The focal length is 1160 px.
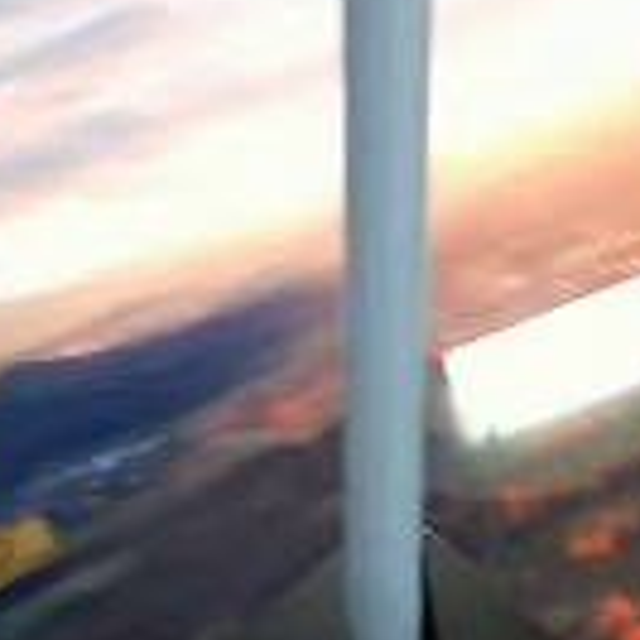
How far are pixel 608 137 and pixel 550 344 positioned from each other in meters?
0.116

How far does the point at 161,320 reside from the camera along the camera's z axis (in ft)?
1.875

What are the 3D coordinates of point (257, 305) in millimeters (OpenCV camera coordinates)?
(-30, -7, 568)

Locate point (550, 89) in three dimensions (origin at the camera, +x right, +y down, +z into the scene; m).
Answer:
(0.121, -0.120, 0.609)

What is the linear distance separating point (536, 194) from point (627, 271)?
0.202 feet

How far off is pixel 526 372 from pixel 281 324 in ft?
0.403

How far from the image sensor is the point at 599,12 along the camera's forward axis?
24.34 inches

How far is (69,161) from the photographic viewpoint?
1.913 feet

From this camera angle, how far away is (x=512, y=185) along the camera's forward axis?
1.967 feet

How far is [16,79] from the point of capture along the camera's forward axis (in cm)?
58.8

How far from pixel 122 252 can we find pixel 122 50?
101 mm

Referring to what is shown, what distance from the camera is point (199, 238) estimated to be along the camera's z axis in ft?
1.887

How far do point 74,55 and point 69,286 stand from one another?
115 millimetres

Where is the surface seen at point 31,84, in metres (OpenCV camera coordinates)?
(-0.142, -0.116, 0.587)

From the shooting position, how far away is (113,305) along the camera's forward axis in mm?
576

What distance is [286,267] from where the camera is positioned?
570 mm

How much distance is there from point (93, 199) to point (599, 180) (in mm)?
255

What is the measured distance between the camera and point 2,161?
58.7 centimetres
